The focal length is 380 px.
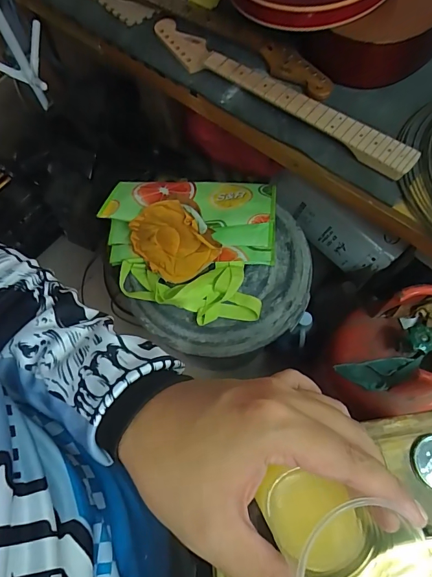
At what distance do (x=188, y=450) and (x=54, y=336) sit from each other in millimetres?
109

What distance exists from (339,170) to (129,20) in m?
0.659

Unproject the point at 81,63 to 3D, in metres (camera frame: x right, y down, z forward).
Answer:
(-0.395, -0.658, 1.124)

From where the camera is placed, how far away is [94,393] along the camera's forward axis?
0.200m

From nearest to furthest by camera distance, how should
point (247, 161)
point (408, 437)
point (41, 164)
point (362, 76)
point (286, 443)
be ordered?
point (286, 443) → point (408, 437) → point (362, 76) → point (247, 161) → point (41, 164)

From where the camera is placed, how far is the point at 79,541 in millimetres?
212

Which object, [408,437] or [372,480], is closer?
[372,480]

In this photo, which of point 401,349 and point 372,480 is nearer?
point 372,480

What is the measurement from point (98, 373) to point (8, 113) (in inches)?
55.95

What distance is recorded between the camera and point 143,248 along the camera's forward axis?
2.793 feet

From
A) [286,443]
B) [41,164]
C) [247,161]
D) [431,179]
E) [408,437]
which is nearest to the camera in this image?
[286,443]

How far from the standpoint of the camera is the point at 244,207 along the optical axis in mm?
831

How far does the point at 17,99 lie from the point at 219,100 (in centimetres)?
86.1

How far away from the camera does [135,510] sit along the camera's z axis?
271 millimetres

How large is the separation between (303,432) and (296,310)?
69.5 cm

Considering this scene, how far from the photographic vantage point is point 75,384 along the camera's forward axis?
20.6 cm

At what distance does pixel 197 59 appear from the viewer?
815 mm

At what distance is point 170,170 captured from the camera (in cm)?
123.3

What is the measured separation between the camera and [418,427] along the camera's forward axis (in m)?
0.426

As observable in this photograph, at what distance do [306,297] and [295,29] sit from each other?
53.5 cm

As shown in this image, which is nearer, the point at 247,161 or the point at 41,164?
the point at 247,161

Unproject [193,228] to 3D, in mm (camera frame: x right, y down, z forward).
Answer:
(-46, -121, 770)

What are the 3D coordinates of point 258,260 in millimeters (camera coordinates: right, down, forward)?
(94, -62, 834)
